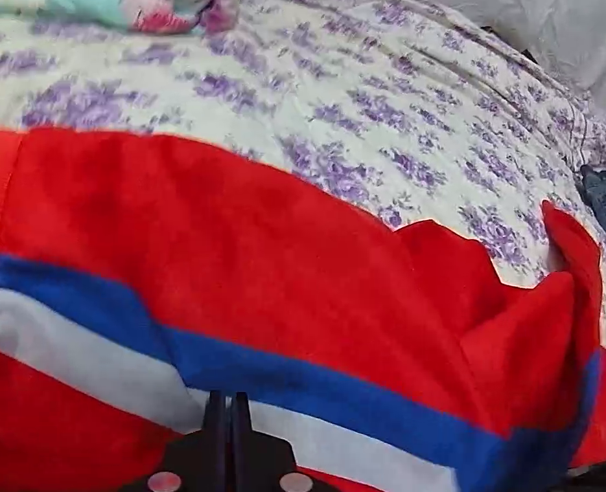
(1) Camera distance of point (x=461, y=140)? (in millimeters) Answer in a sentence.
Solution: Point (x=461, y=140) appears at a camera distance of 433 millimeters.
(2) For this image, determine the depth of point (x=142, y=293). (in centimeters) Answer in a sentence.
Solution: The depth of point (x=142, y=293) is 10.3 centimeters.
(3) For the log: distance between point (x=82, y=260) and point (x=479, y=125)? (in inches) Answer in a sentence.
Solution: From point (x=82, y=260) to point (x=479, y=125) it is 22.1 inches.
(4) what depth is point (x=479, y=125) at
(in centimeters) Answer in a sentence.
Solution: The distance from the camera to point (x=479, y=125) is 52.1 centimeters.
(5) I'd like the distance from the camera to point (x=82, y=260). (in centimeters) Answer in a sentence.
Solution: The distance from the camera to point (x=82, y=260) is 9.1 centimeters.
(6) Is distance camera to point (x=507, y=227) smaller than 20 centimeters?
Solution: no
